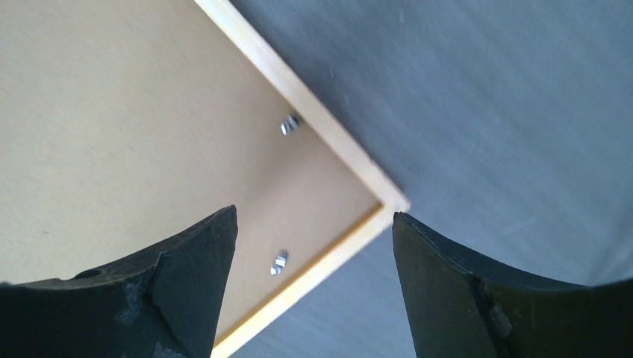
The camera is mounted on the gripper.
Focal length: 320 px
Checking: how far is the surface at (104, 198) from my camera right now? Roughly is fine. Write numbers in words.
Twenty-four centimetres.
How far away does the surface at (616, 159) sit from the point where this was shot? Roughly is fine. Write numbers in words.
Twenty-six centimetres.
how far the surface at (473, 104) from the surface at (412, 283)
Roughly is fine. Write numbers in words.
Seventeen centimetres.
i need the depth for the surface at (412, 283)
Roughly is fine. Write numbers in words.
Twelve centimetres.
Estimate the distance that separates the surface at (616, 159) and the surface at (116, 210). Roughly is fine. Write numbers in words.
Thirty-nine centimetres.
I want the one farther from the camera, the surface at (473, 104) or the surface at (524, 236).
The surface at (524, 236).
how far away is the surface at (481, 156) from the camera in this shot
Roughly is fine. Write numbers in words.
Twenty-five centimetres.
